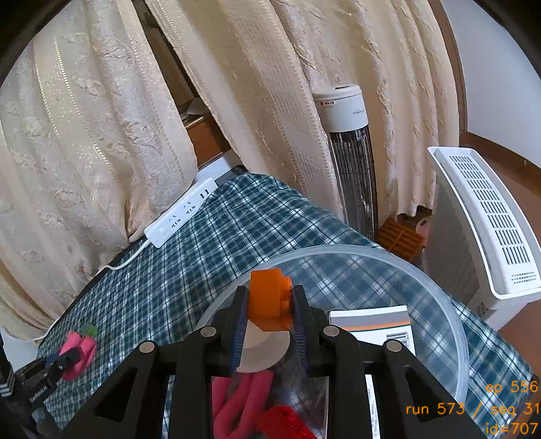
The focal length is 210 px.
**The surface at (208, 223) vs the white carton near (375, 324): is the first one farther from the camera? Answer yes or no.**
Yes

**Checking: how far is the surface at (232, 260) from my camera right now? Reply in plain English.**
Roughly 27.1 centimeters.

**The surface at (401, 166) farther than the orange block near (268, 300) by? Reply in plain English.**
The surface at (401, 166) is 65.5 centimeters farther back.

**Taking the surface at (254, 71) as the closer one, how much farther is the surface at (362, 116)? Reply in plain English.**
7.0 centimeters.

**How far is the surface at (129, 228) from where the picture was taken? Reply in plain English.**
It's about 42.2 centimeters away.

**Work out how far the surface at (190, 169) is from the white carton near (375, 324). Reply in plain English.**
Around 39.6 centimeters, point to point.

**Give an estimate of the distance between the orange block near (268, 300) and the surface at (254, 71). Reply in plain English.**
I get 41.3 centimeters.

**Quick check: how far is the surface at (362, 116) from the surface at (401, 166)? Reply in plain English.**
About 54.4 centimeters apart.

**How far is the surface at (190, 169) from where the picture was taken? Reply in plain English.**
It's 37.6 centimeters away.

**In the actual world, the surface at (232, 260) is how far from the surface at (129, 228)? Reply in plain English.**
Just about 33.5 centimeters.

